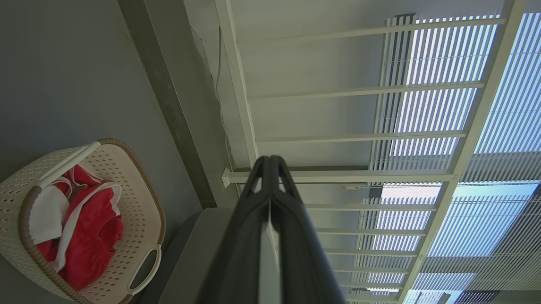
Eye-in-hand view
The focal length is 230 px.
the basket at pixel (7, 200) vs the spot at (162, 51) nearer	The basket at pixel (7, 200).
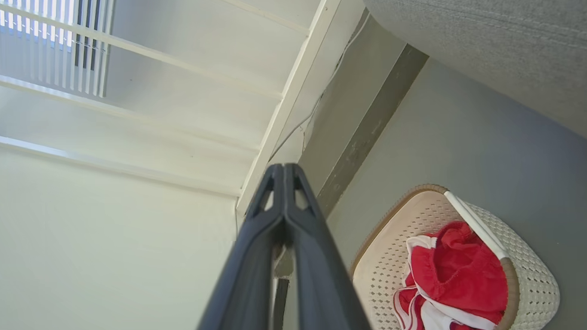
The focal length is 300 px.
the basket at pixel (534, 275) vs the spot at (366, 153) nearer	The basket at pixel (534, 275).
